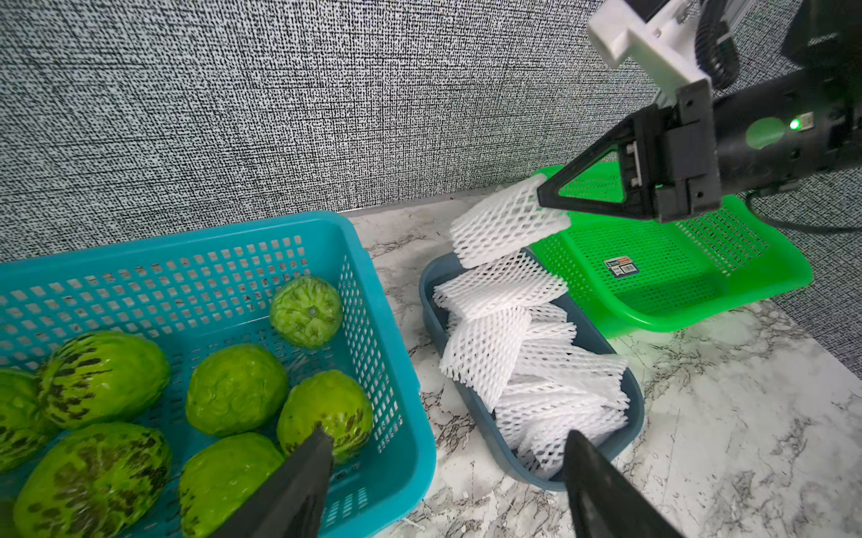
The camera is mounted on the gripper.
**Estimate the left/right move needed to align the gripper with the dark tray @ x=444, y=267.**
Right 0.5 cm.

**how much left or right till im lined up with the blue basket @ x=184, y=290**
Left 24.2 cm.

**State the distance between the gripper fingertips and the green custard apple @ x=327, y=402.**
16.5 cm.

